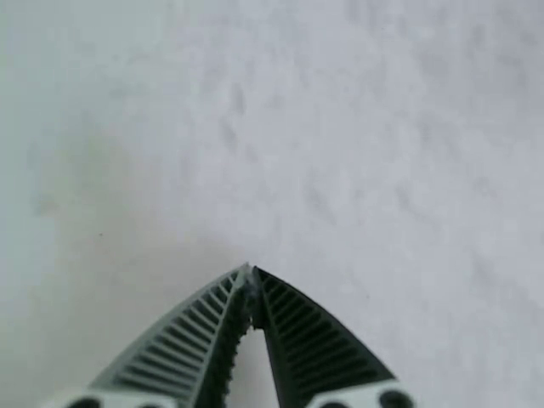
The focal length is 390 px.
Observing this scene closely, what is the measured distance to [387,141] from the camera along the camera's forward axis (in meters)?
0.132

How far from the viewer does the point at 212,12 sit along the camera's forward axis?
14.5cm

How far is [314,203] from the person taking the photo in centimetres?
13.5

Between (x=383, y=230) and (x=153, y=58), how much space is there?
0.107 metres

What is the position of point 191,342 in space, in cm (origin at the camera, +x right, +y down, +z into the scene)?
(-1.8, 3.6, 9.6)

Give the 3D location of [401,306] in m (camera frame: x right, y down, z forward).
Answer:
(0.046, 0.035, 0.128)

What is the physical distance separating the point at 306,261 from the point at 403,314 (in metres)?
0.036

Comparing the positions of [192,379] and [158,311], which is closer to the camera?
[192,379]

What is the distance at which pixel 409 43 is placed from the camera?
13.3 centimetres

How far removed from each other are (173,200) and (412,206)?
8.4 centimetres

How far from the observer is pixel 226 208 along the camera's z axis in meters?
0.138

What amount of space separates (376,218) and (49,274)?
124mm

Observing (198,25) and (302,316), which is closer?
(302,316)

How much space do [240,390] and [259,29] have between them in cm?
13.0

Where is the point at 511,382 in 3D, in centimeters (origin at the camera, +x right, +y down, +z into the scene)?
(7.8, 5.8, 12.1)

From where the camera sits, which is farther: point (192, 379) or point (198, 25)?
point (198, 25)

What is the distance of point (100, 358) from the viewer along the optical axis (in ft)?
0.473

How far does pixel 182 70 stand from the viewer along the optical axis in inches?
5.77

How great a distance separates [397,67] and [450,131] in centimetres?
2.8

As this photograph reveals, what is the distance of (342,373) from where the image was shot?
90 millimetres

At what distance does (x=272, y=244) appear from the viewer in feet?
0.443
